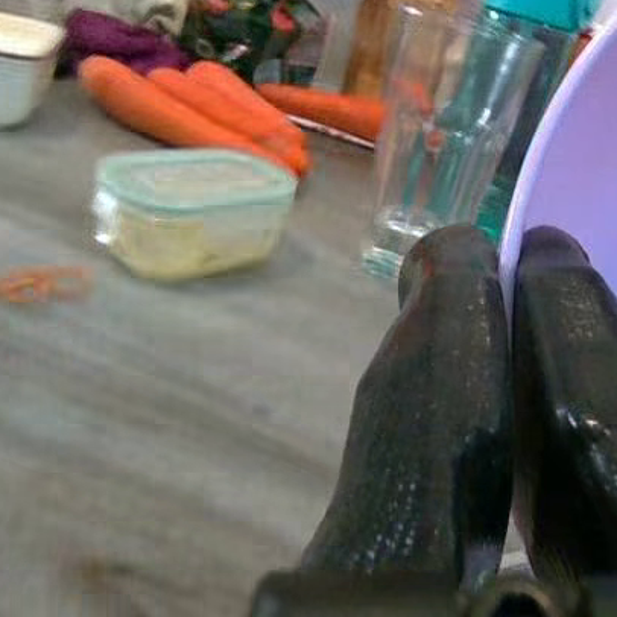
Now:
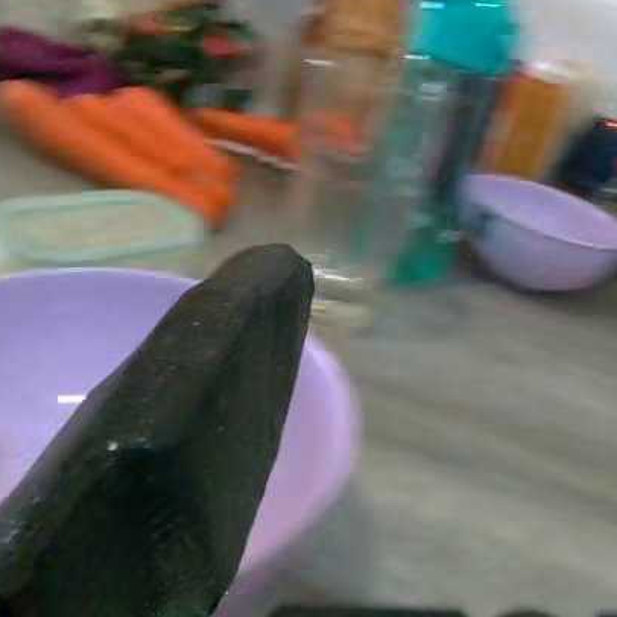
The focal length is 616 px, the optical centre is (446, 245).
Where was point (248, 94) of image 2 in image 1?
[310, 70]
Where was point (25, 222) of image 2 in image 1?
[136, 174]
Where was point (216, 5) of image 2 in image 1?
out of view
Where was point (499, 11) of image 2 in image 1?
out of view
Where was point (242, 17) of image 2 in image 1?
out of view
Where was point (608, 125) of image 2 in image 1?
out of view
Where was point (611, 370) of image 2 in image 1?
out of view
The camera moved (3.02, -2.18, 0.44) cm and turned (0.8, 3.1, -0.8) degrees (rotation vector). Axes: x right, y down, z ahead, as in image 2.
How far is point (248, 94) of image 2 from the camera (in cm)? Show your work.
Same point in image 1: (310, 70)
Lens distortion: small
Corrected for the turn = (310, 70) rotated by (-0.8, -3.1, 0.8) degrees = (278, 75)
Shift in x = 278 - 248 = 30 px
Pixels from centre = 278 - 446 = -168 px
Depth = (focal length · move right - pixels from centre · move ahead) / shift = (616 · 3.02 - (-168) · 0.44) / 30 = (1860.32 - (-73.92)) / 30 = 1934.24 / 30 = 64.5 cm
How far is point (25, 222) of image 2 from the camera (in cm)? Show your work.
Same point in image 1: (136, 174)
Lens distortion: small
Corrected for the turn = (136, 174) rotated by (-0.8, -3.1, 0.8) degrees = (95, 176)
Shift in x = 95 - 25 = 70 px
Pixels from centre = 95 - 446 = -351 px
Depth = (focal length · move right - pixels from centre · move ahead) / shift = (616 · 3.02 - (-351) · 0.44) / 70 = (1860.32 - (-154.44)) / 70 = 2014.76 / 70 = 28.8 cm
